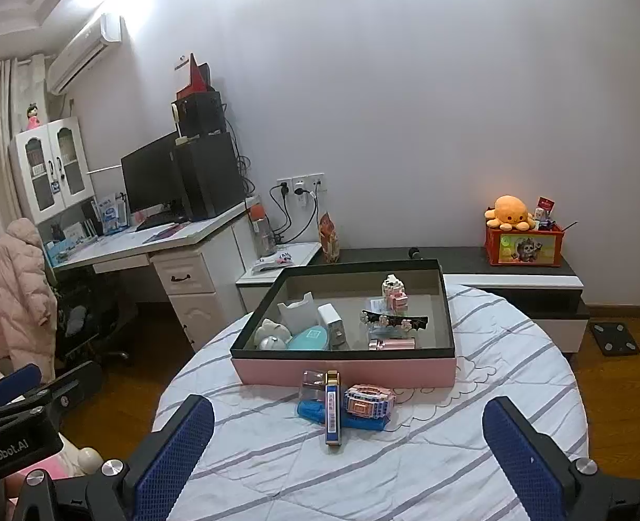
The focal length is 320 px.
Input: Which of the point at (421, 318) and the point at (327, 205) is the camera farther from?
Output: The point at (327, 205) lies farther out.
Input: Please identify which of the point at (430, 490) and the point at (230, 254) is nearest the camera.
Output: Should be the point at (430, 490).
Input: which is deeper the point at (565, 406) or the point at (604, 333)
Output: It would be the point at (604, 333).
Input: How far off is the point at (467, 74) from whoever took this picture? Round it.
Output: It's 110 cm away.
Input: What is the distance between the point at (327, 205) and the point at (467, 74), measured point to point? Round it.
Output: Best guess: 90 cm.
